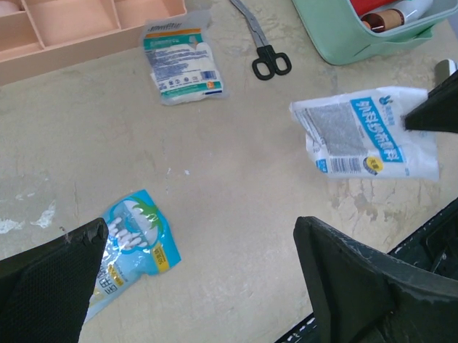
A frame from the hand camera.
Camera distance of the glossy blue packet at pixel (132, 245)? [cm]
32.0 cm

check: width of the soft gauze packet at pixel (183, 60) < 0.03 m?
no

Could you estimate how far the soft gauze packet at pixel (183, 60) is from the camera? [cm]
38.6 cm

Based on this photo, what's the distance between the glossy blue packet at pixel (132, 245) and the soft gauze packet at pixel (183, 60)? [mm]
228 mm

